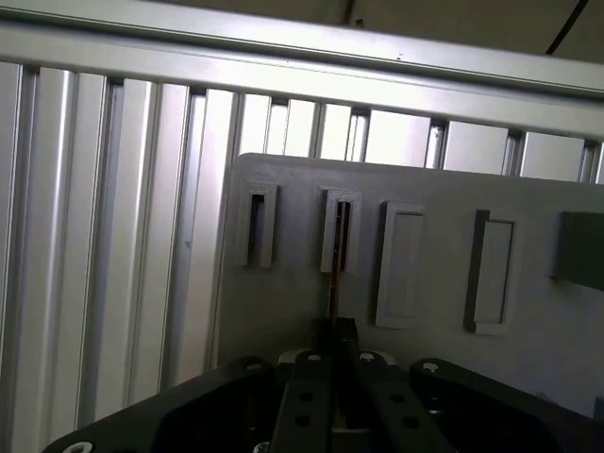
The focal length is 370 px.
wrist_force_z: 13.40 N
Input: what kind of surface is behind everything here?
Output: ribbed, silvery metal-looking surface
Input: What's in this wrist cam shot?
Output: A dark gripper reaches over a grey plate with raised rectangular slots, one of which has a thin brownish strip in or in front of it, all against a ribbed metallic surface.
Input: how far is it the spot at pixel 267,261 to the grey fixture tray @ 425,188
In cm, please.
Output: 8.1 centimetres
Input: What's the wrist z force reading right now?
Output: The wrist z force reads 13.40 N.
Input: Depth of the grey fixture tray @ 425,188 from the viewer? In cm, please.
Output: 17.5 centimetres
